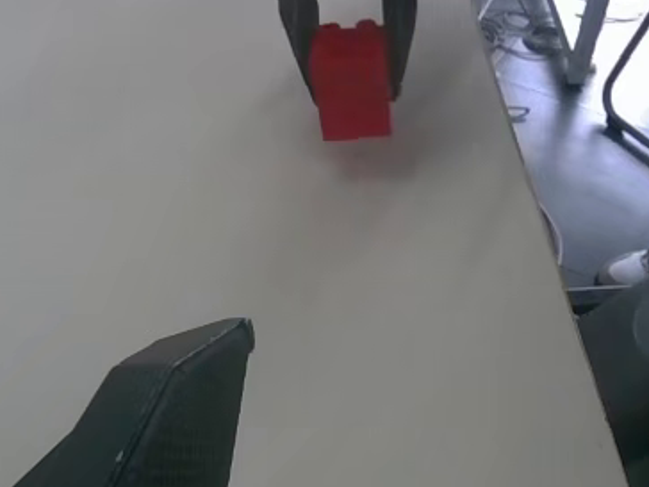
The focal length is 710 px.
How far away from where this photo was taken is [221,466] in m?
0.087

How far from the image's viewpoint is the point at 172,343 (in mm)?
91

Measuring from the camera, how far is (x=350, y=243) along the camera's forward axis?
299 millimetres

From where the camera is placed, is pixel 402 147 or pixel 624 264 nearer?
pixel 402 147

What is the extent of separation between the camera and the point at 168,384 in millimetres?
75

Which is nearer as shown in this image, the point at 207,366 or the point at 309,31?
the point at 207,366

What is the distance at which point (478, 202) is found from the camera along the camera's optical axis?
0.310 metres

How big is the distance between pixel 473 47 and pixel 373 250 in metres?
0.144

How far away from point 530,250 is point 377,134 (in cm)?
9.0

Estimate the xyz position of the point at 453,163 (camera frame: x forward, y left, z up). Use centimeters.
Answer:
(32.4, -6.0, 3.7)

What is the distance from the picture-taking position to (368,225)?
0.305 metres

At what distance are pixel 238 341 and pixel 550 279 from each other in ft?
0.702

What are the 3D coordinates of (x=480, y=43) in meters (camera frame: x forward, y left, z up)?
(0.374, -0.083, 0.106)

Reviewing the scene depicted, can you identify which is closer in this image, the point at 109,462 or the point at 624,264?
the point at 109,462

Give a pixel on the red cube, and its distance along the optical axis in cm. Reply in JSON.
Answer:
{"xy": [353, 79], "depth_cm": 31.0}

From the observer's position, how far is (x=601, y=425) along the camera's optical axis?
23.8 cm

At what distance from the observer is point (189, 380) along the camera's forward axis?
0.079 meters

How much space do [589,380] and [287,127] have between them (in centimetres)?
18.2
